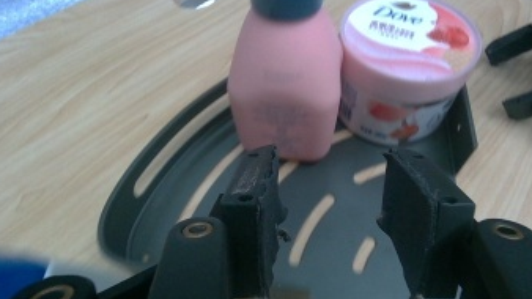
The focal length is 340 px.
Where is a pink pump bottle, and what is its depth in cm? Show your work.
Pixel: (287, 55)
Edge pixels: (232, 64), (339, 69)
Apparent span = sqrt((339 - 232)^2 + (69 - 64)^2) = 107 px
Physical span ≈ 6.2 cm
Distance from the camera = focal length * physical span / apparent span = 340 * 6.2 / 107 = 19.7 cm
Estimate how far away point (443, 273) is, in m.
0.078
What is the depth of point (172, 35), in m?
0.341
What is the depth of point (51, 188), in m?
0.247
